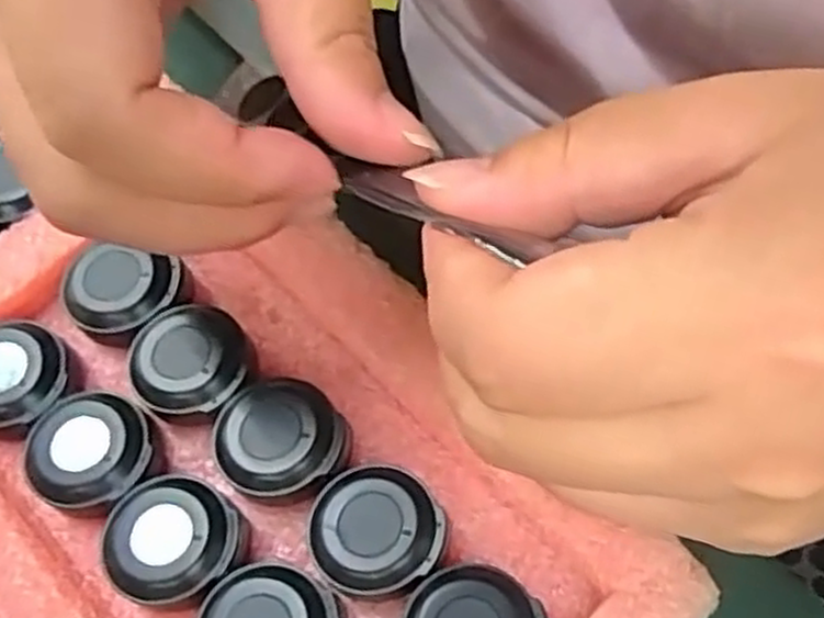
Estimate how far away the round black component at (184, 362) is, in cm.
21.2
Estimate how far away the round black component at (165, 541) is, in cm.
19.3
